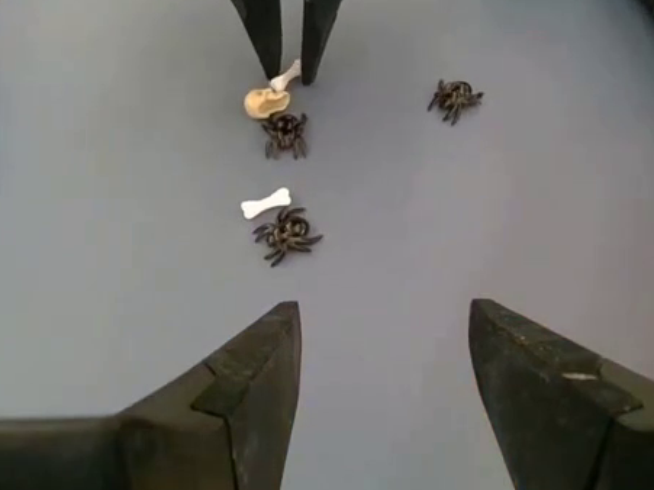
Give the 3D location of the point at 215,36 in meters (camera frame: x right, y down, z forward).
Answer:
(-0.069, -0.128, 0.293)

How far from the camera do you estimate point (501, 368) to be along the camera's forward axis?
88 millimetres

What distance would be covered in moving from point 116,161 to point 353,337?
162mm

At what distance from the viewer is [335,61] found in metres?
0.279

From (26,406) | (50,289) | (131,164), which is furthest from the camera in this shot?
(131,164)

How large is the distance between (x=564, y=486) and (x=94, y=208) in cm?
24.8

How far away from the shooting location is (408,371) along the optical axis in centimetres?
20.8

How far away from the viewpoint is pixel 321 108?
267 millimetres

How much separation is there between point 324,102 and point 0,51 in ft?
0.689

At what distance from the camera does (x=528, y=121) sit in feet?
0.835

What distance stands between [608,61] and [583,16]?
0.036 meters

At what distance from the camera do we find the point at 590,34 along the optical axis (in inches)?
10.81

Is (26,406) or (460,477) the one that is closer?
(460,477)

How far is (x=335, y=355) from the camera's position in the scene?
0.700 feet

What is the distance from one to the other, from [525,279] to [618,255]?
0.047 metres

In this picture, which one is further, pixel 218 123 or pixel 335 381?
pixel 218 123

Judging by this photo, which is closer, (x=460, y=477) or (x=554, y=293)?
(x=460, y=477)

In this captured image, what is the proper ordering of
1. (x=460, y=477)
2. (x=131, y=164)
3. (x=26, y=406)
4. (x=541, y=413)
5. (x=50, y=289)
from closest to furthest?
(x=541, y=413), (x=460, y=477), (x=26, y=406), (x=50, y=289), (x=131, y=164)

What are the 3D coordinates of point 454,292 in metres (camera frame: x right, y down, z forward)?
(0.060, 0.022, 0.221)

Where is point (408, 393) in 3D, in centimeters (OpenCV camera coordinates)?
(3.6, 6.5, 20.4)

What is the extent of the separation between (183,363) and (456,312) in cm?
12.7

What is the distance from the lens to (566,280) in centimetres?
21.9

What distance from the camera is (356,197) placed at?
0.244m
